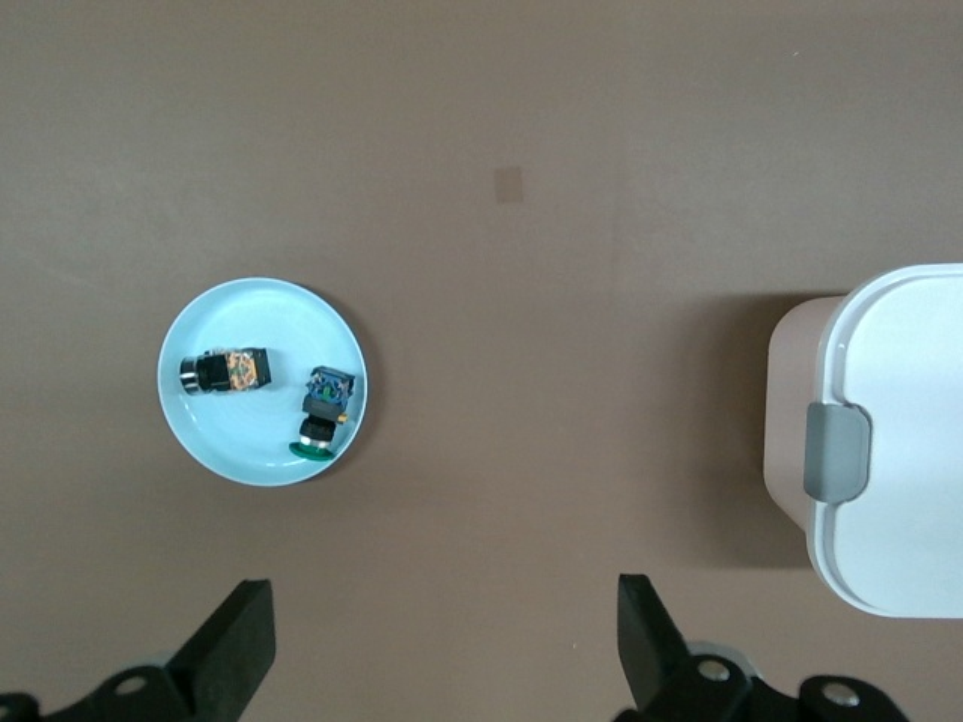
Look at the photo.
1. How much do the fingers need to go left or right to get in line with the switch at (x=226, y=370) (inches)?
From here, 8.4 in to the left.
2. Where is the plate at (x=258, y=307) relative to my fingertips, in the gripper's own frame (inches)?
Move 7.6 in to the left, 3.3 in up and 14.1 in forward.
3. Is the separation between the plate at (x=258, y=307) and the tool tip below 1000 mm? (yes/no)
yes
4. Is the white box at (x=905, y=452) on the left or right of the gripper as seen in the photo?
Hmm, right.
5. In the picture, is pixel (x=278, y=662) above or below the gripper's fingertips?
In the picture, pixel (x=278, y=662) is below the gripper's fingertips.
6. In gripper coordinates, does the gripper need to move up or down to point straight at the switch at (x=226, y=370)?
Move the gripper up.
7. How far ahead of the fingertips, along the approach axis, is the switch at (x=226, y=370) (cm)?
Roughly 33.8 cm ahead of the tips.
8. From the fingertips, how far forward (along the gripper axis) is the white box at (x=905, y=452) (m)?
0.207 m forward.
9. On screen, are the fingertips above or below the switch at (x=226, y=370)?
In the shot, the fingertips are below the switch at (x=226, y=370).
